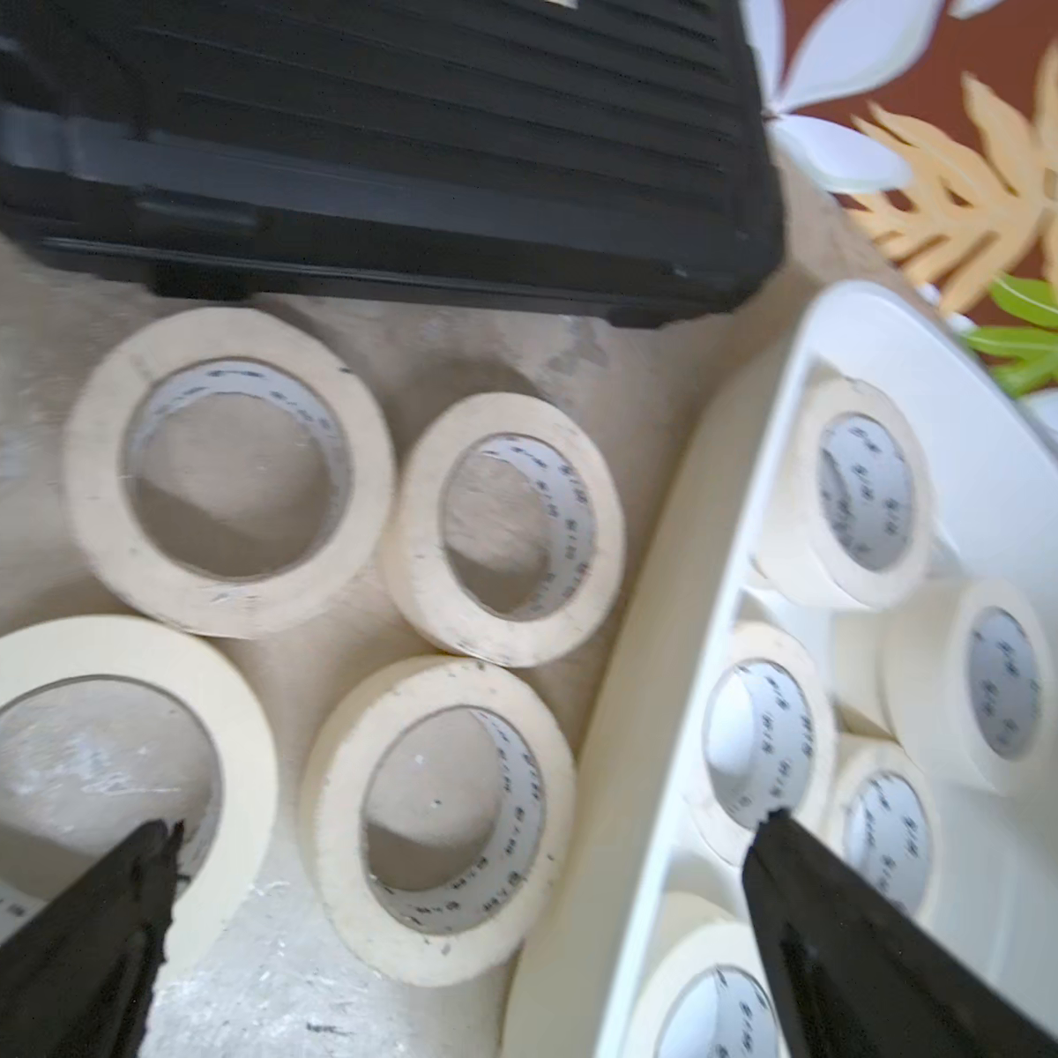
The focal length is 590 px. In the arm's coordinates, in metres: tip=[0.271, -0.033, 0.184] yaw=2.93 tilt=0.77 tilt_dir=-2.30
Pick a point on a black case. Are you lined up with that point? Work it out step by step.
Black case: pixel (465, 152)
Going straight down, the gripper lands at: (295, 721)
Offset right in the picture: about 0.043 m
Offset up in the picture: about 0.209 m
Picture right, in the arm's axes = (cos(yaw), sin(yaw)) = (cos(2.93), sin(2.93)) = (-0.978, 0.210)
Picture up, in the arm's axes = (-sin(yaw), cos(yaw)) = (-0.210, -0.978)
Move = offset right * picture right + offset up * picture up = 0.043 * (-0.978, 0.210) + 0.209 * (-0.210, -0.978) = (-0.086, -0.195) m
Target = tip + move = (0.271, -0.033) + (-0.086, -0.195) = (0.185, -0.228) m
Distance to move = sqrt((-0.086)^2 + (-0.195)^2) = 0.213 m
Lined up (within 0.02 m)? 0.213 >= 0.02, so no
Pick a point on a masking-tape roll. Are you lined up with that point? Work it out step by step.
Masking-tape roll: pixel (436, 935)
Going straight down, the gripper lands at: (295, 721)
Offset right in the picture: about 0.051 m
Offset up in the picture: about -0.074 m
Picture right, in the arm's axes = (cos(yaw), sin(yaw)) = (cos(2.93), sin(2.93)) = (-0.978, 0.210)
Picture up, in the arm's axes = (-sin(yaw), cos(yaw)) = (-0.210, -0.978)
Move = offset right * picture right + offset up * picture up = 0.051 * (-0.978, 0.210) + (-0.074) * (-0.210, -0.978) = (-0.034, 0.083) m
Target = tip + move = (0.271, -0.033) + (-0.034, 0.083) = (0.237, 0.050) m
Distance to move = sqrt((-0.034)^2 + 0.083^2) = 0.090 m
Lined up (within 0.02 m)? 0.090 >= 0.02, so no
